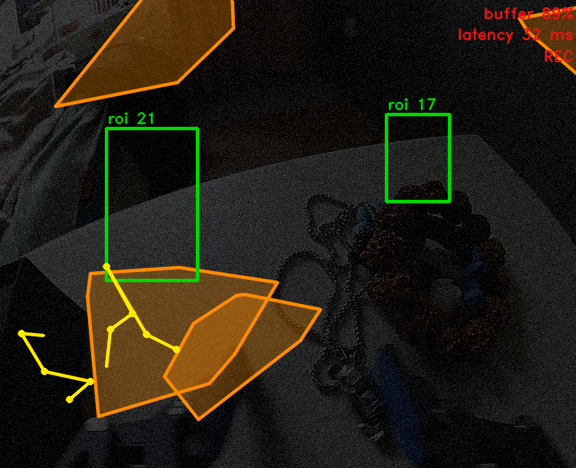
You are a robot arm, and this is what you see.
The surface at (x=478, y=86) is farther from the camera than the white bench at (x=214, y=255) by 13.6 in.
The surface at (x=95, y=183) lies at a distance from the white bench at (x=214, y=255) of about 17.5 in.
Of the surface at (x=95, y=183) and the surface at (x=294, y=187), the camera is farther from the surface at (x=95, y=183).
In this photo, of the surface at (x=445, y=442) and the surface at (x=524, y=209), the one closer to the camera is the surface at (x=445, y=442).
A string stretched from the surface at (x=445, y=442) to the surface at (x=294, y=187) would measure 6.3 in.
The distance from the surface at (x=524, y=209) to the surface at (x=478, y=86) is 21.5 in.
